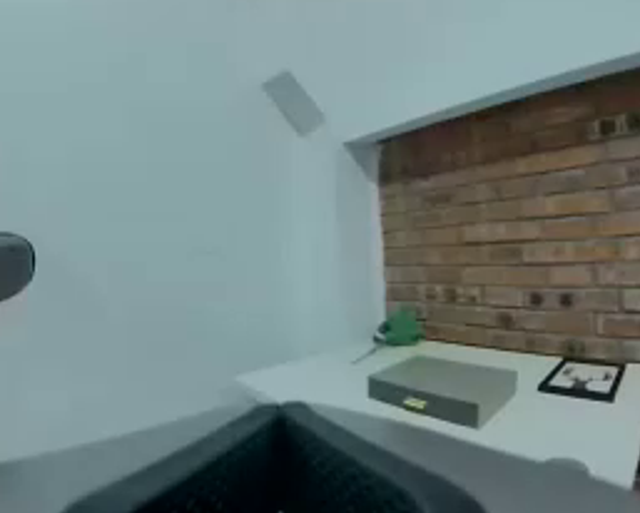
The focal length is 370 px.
[request] Let me know the depth of point <628, 275>. [centimeters] No need to be exact.
[reply] 77
[request] Can you tell me whether point <344, 70> or point <197, 168> is closer to the camera?
[reply] point <197, 168>
[request] Work out how far point <519, 417> is from the camera's viewpoint. [centimeters] No need to be exact.
[reply] 62
[request] how about point <140, 210>, is it farther than 40 centimetres from the camera
[reply] Yes
[request] Work out how far point <628, 275> is from point <197, 168>. [centimeters] No need to be exact.
[reply] 115
[request] Would you say point <282, 61> sits under 180 centimetres away from the camera?
[reply] Yes
